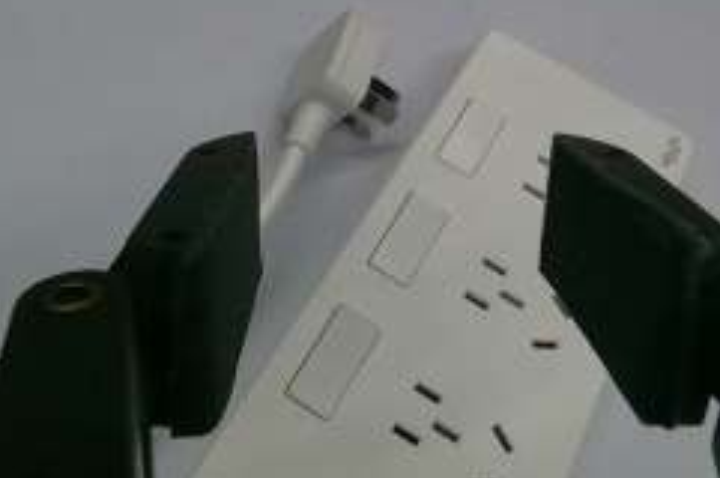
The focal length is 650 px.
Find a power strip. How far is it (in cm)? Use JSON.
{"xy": [440, 345], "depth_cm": 18.5}
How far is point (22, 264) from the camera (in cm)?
20.2
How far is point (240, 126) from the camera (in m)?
0.235
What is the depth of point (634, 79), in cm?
27.1
